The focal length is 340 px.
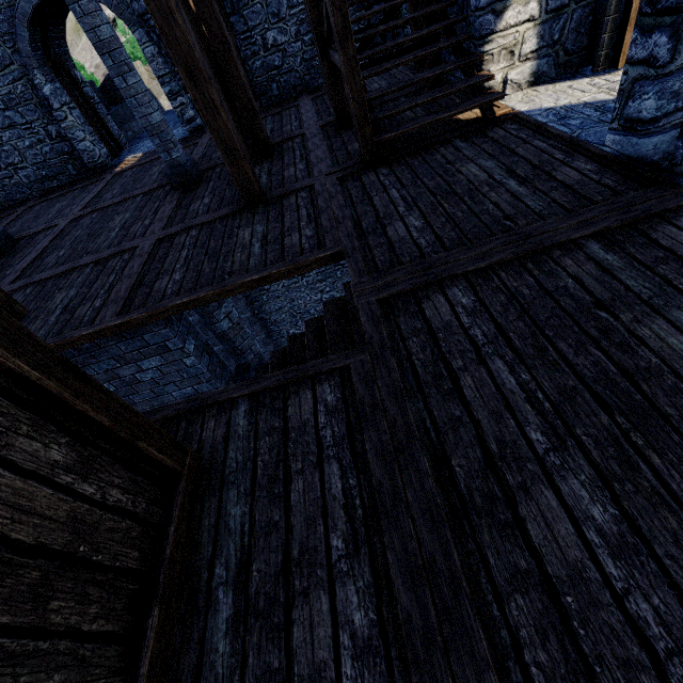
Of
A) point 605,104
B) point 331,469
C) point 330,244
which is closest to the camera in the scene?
point 331,469

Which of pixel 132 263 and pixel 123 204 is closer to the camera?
pixel 132 263

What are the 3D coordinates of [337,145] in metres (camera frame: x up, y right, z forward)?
(3.55, -0.07, 6.20)

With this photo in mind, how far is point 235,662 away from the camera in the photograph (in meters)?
1.61

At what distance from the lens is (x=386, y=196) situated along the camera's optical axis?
4.33m

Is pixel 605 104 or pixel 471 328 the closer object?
pixel 471 328

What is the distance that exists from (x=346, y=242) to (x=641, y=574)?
3.37 metres

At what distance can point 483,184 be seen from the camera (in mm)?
3881

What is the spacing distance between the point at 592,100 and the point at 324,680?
21.0 ft

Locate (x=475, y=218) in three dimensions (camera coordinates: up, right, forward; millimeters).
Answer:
(1256, 1365, 3480)

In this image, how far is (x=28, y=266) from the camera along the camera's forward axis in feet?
21.3

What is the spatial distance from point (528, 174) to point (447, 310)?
2233 millimetres

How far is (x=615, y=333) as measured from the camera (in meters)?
2.20

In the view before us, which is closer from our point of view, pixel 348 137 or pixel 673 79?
pixel 673 79

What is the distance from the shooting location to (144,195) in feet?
24.9

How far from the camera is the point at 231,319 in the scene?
5.17m

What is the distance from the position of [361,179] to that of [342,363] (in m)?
3.41

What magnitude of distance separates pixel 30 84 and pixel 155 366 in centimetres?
1068

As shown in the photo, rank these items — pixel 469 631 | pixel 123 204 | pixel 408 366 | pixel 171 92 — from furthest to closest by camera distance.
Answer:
pixel 171 92 → pixel 123 204 → pixel 408 366 → pixel 469 631

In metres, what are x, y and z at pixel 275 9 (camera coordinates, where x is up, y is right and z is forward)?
(8.79, -1.74, 9.03)

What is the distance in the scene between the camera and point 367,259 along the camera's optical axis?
3520 millimetres

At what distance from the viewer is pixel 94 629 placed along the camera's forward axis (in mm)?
1381

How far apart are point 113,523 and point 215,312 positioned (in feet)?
11.9
